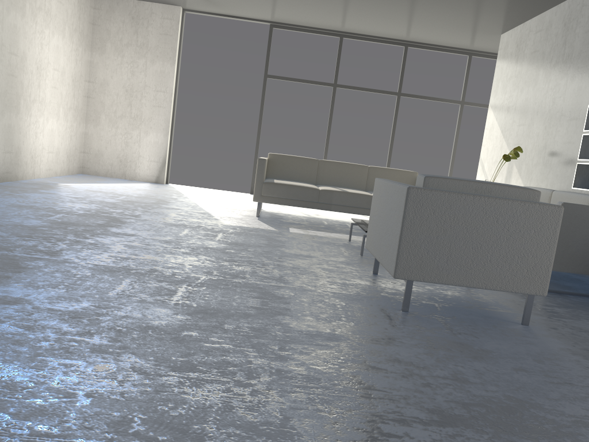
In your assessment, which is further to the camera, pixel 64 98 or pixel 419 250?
pixel 64 98

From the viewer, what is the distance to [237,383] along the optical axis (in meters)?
1.47

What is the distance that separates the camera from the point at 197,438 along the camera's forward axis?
1174mm

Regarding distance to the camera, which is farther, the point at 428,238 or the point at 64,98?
the point at 64,98

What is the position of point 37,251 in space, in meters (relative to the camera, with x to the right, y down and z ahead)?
(-1.34, 0.16, 2.66)

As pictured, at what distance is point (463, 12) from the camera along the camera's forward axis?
5.80 m

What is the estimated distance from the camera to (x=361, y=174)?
18.8ft

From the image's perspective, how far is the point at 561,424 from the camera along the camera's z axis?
1478 mm

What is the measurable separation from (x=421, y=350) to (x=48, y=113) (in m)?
5.69

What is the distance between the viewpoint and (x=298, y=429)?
1.27m

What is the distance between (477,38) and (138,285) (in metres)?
6.13

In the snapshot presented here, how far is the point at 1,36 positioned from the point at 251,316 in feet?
14.6

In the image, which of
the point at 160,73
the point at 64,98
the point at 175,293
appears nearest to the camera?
the point at 175,293

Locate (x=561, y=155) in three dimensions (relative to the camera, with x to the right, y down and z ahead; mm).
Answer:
(2492, -609, 4758)

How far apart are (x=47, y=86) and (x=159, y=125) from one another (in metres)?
1.65

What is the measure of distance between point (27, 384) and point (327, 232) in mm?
3576

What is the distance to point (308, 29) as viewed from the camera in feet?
24.1

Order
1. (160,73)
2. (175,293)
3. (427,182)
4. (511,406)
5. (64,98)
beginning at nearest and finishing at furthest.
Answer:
1. (511,406)
2. (175,293)
3. (427,182)
4. (64,98)
5. (160,73)

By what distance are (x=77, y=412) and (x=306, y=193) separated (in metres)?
4.03

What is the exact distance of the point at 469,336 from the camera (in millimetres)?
2184

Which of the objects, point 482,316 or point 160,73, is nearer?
point 482,316

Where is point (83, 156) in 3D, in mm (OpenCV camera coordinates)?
(-3038, -924, 7351)

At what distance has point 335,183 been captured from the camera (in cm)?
573
